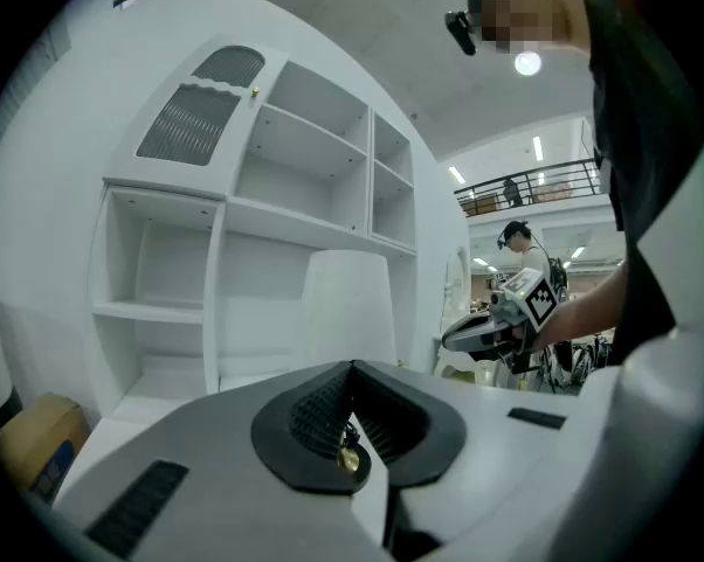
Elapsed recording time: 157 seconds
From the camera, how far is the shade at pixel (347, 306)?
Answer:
around 19.9 centimetres
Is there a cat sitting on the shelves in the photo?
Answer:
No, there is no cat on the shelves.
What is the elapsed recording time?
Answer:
The elapsed recording time is 157 seconds.
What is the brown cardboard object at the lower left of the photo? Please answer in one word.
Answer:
Box
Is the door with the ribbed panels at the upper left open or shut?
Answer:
The door with the ribbed panels is shut.
